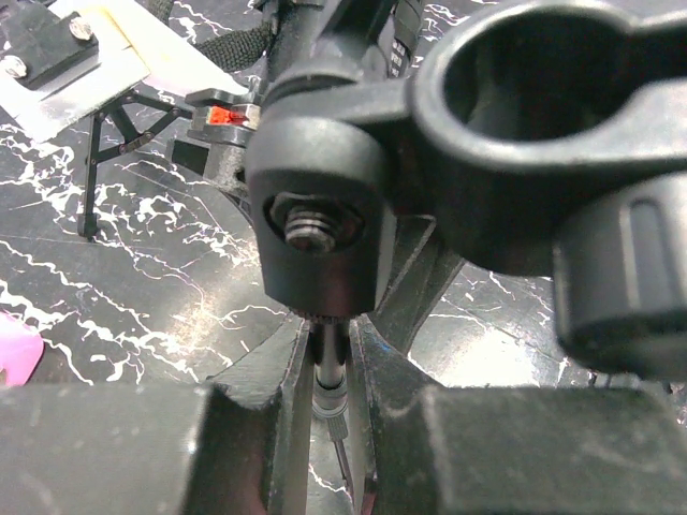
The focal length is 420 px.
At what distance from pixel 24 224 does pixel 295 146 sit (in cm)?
43.0

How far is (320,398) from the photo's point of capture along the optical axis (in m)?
0.134

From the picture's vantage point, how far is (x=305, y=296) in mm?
75

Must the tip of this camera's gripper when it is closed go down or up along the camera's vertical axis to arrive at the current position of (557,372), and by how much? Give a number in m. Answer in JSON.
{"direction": "down", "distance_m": 0.072}

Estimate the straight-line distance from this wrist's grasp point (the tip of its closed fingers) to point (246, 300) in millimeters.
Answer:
220

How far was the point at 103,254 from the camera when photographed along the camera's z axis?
14.61 inches

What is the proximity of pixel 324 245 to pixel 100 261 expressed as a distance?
0.367 metres

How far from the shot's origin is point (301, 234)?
64mm

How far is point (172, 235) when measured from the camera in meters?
0.380

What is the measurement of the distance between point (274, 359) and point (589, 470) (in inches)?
2.72

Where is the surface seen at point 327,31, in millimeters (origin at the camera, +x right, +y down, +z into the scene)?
(-1, -40, 72)

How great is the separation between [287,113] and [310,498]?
303 mm

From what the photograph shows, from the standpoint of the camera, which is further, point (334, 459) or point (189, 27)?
point (189, 27)

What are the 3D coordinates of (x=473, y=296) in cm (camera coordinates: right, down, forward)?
(11.8, 3.1, 36.0)

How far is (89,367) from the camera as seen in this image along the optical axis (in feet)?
1.086

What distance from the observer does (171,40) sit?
128mm

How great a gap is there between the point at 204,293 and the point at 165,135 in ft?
0.593

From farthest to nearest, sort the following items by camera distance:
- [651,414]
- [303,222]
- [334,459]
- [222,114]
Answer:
1. [334,459]
2. [222,114]
3. [303,222]
4. [651,414]

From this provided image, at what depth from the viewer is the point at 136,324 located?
34.6cm

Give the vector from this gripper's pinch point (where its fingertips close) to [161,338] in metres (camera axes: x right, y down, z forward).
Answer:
(-0.140, 0.045, 0.192)

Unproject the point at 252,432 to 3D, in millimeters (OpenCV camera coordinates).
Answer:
(-9, 19, 46)

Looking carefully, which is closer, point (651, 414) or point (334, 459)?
point (651, 414)

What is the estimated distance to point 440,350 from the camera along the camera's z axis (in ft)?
1.118

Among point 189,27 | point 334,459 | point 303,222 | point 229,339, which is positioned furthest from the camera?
point 189,27

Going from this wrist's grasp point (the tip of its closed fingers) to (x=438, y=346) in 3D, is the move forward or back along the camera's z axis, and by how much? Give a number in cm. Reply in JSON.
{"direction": "forward", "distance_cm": 19.3}
